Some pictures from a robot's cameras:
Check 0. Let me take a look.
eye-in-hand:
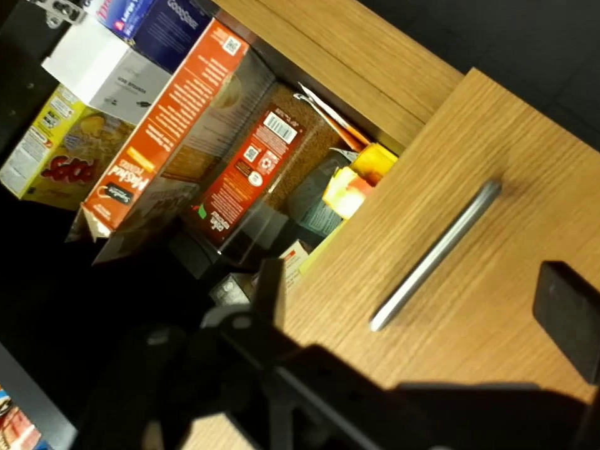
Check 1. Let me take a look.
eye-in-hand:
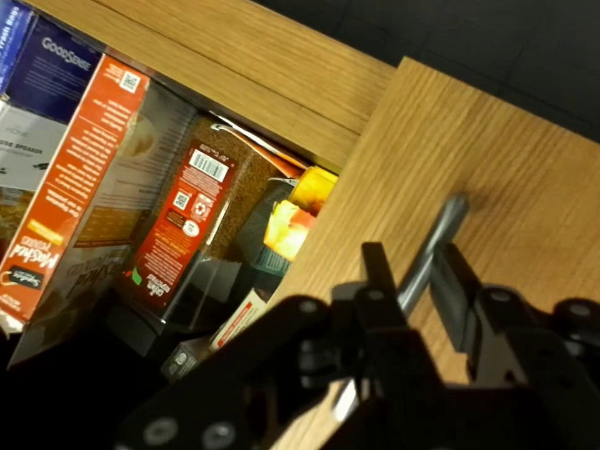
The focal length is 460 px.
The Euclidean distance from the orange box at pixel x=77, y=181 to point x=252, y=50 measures nineteen centimetres.
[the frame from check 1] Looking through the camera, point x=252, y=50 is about twenty-four centimetres away.
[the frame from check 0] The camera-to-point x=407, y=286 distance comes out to twenty-two centimetres.
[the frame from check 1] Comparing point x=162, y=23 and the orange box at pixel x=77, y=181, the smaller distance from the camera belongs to point x=162, y=23.
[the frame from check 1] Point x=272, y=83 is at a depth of twenty-three centimetres.
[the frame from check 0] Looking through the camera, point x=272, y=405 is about nine centimetres away.
